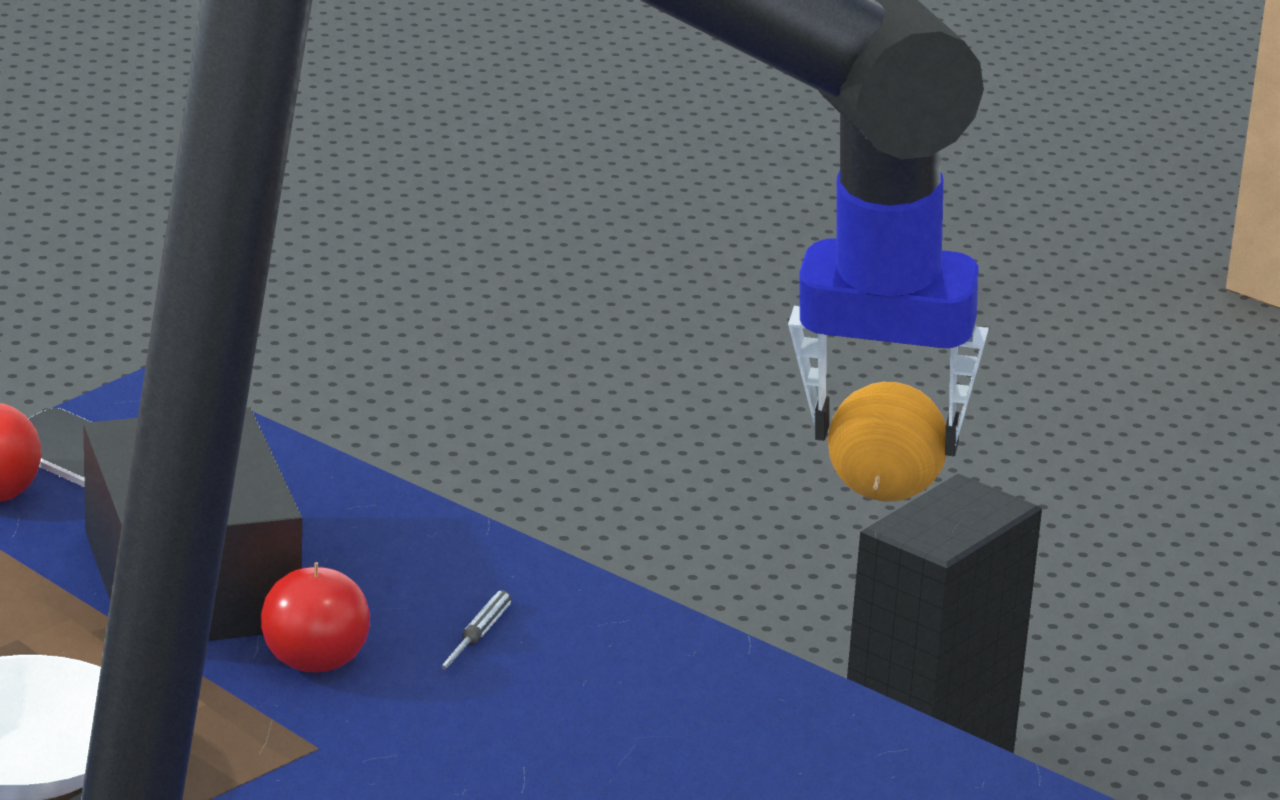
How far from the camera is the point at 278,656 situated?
247.8cm

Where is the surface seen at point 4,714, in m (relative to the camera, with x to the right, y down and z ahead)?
(-0.418, 0.207, 2.407)

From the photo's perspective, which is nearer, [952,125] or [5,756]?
[952,125]

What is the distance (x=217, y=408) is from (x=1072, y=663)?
7.416 feet

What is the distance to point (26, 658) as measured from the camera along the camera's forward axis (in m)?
2.418

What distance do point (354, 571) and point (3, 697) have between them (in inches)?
12.17

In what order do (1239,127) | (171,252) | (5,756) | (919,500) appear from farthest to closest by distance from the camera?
1. (1239,127)
2. (919,500)
3. (5,756)
4. (171,252)

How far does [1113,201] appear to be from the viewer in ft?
17.063

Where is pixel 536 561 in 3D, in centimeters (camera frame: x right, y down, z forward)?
(-7.5, 11.7, 264.7)

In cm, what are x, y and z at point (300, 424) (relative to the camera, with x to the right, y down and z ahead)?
(-41.4, 3.0, 446.2)

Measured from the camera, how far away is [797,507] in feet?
14.235

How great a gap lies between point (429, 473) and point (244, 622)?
184.4 cm

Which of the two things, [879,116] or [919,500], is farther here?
[919,500]

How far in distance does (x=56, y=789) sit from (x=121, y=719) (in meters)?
0.325

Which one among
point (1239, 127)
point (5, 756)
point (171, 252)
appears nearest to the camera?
point (171, 252)

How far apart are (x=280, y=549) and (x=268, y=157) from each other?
68.1cm

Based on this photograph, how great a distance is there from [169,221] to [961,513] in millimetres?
1808

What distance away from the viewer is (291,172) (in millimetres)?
5141

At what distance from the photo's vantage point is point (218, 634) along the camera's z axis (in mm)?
2522

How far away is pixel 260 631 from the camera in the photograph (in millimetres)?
2531

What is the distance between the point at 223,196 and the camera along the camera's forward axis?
1.867 metres

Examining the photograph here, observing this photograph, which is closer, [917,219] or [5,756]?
[917,219]

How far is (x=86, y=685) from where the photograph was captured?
241.2cm
